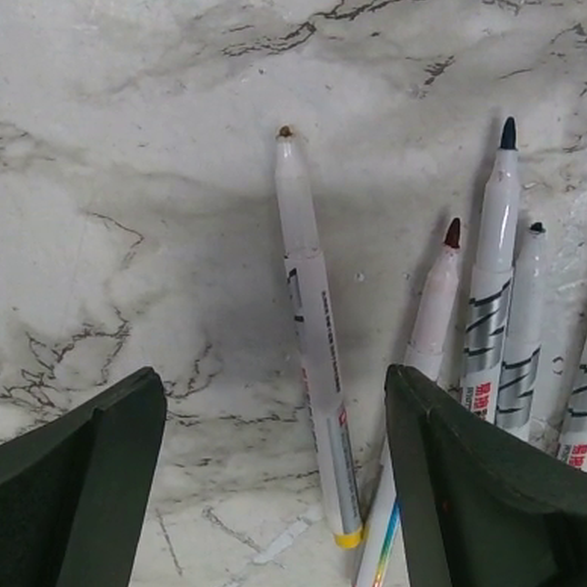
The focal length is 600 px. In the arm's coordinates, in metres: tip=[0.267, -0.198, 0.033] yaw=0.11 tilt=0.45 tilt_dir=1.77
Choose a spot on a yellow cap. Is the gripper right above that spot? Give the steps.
Yellow cap: pixel (345, 539)
Spot straight below the gripper: (278, 342)
Gap right in the picture: about 0.021 m
Gap up in the picture: about -0.069 m
Picture right, in the arm's axes = (cos(yaw), sin(yaw)) = (cos(0.11), sin(0.11)) = (0.994, 0.110)
Picture up, in the arm's axes = (-sin(yaw), cos(yaw)) = (-0.110, 0.994)
Move = gap right * picture right + gap up * picture up = 0.021 * (0.994, 0.110) + (-0.069) * (-0.110, 0.994) = (0.028, -0.066) m
New position = tip + move = (0.267, -0.198) + (0.028, -0.066) = (0.295, -0.264) m
Distance to move = sqrt(0.028^2 + (-0.066)^2) = 0.072 m
Lined up (within 0.02 m)? 0.072 >= 0.02, so no
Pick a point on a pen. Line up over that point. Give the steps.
Pen: pixel (304, 265)
Spot straight below the gripper: (278, 342)
Gap right in the picture: about 0.008 m
Gap up in the picture: about 0.023 m
Picture right, in the arm's axes = (cos(yaw), sin(yaw)) = (cos(0.11), sin(0.11)) = (0.994, 0.110)
Picture up, in the arm's axes = (-sin(yaw), cos(yaw)) = (-0.110, 0.994)
Move = gap right * picture right + gap up * picture up = 0.008 * (0.994, 0.110) + 0.023 * (-0.110, 0.994) = (0.005, 0.024) m
New position = tip + move = (0.267, -0.198) + (0.005, 0.024) = (0.272, -0.174) m
Distance to move = sqrt(0.005^2 + 0.024^2) = 0.025 m
Lined up before the move (within 0.02 m)? 0.025 >= 0.02, so no
